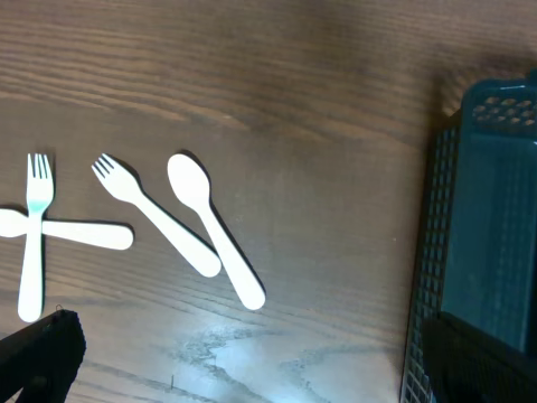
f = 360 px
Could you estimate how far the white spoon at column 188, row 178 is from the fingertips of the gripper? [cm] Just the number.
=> 26.2
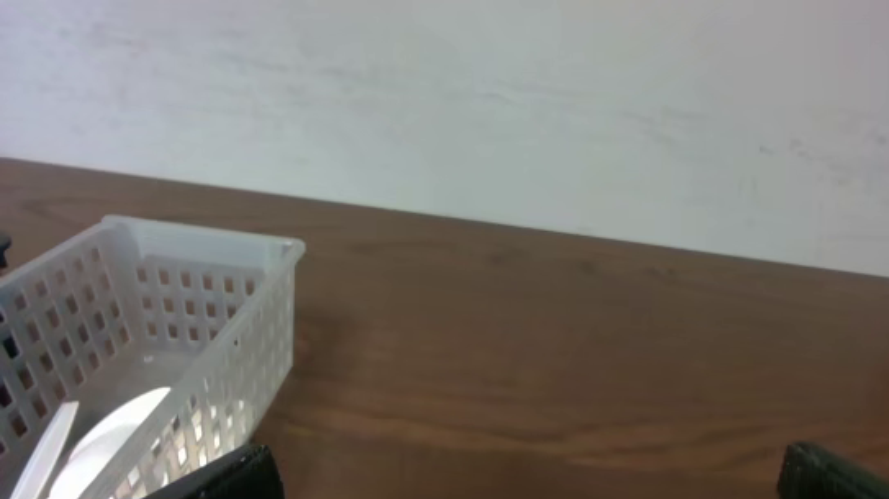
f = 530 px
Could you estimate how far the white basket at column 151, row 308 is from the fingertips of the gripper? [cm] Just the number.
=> 34.2
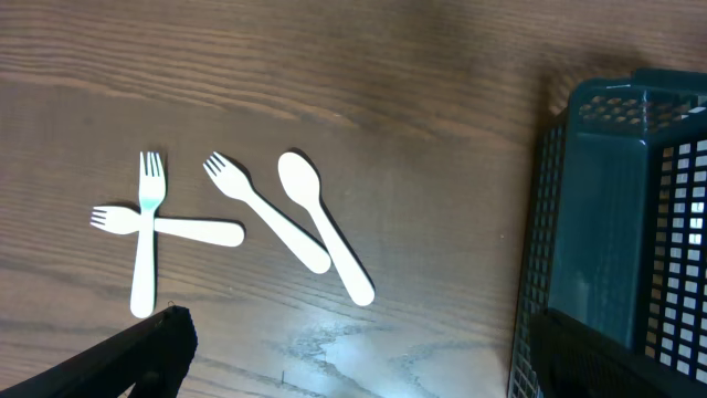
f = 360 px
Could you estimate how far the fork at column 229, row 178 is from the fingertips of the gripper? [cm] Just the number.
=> 28.7
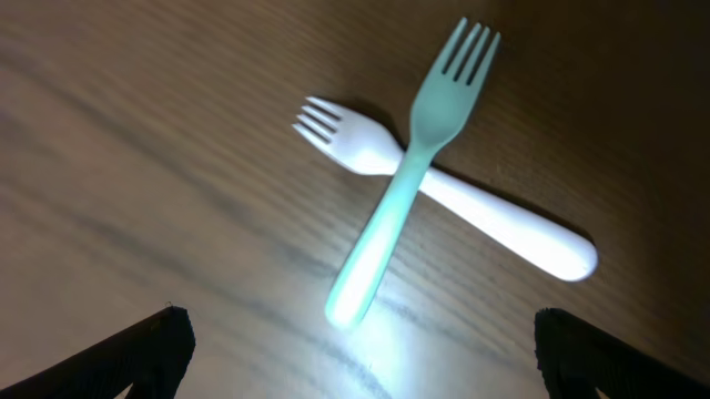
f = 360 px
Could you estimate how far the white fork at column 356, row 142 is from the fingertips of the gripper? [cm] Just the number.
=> 10.4
